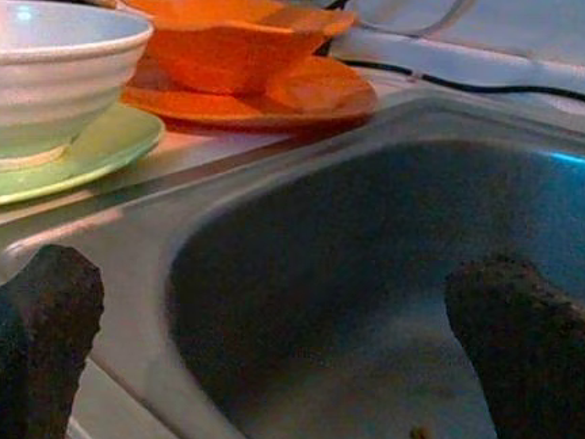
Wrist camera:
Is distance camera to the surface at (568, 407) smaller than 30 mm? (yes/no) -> no
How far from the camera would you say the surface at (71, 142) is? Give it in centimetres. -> 27.2 cm from the camera.
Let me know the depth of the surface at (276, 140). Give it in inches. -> It's 13.4 in away.
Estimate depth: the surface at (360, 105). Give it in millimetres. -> About 398 mm from the camera.
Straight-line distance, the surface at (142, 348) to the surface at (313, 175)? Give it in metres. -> Roughly 0.179 m in a straight line.
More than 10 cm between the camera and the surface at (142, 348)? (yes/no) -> yes
